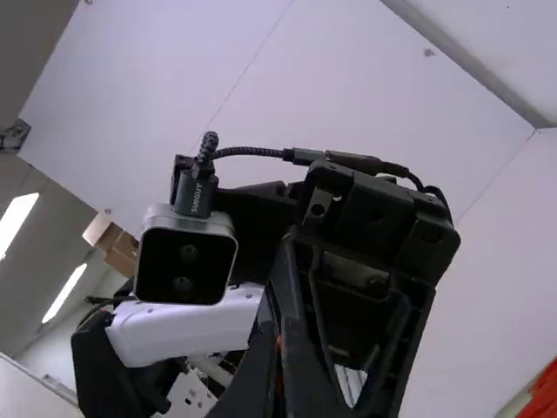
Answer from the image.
The spot at pixel (86,80) or the spot at pixel (332,282): which one is farther away from the camera? Answer in a sentence.
Of the spot at pixel (86,80) and the spot at pixel (332,282), the more distant from the viewpoint is the spot at pixel (86,80).
Which of the spot at pixel (26,402) or the spot at pixel (330,58) is the shorter distance from the camera? Answer in a sentence.
Between the spot at pixel (26,402) and the spot at pixel (330,58), the one more in the foreground is the spot at pixel (330,58).
Which one is deeper in the image, the spot at pixel (152,336) or the spot at pixel (226,95)? Answer in a sentence.
Of the spot at pixel (226,95) and the spot at pixel (152,336), the one farther from the camera is the spot at pixel (226,95).
How far is the spot at pixel (226,95) away from the spot at pixel (86,80) in inches? Answer in a sentence.
In the real scene, the spot at pixel (226,95) and the spot at pixel (86,80) are separated by 12.8 inches, point to point.
